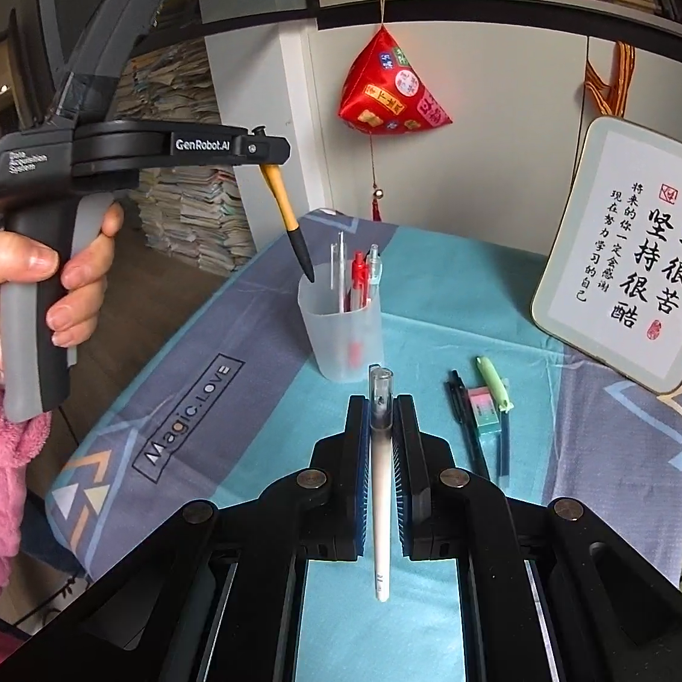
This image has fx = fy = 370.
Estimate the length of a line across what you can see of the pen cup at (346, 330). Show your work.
Actual size ≈ 11.7 cm
Edge pixels: (326, 264), (362, 382)
Size in pixels = √((362 - 326)² + (382 - 264)²) = 123 px
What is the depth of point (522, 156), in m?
0.59
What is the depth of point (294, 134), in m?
0.71
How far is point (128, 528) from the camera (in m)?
0.24
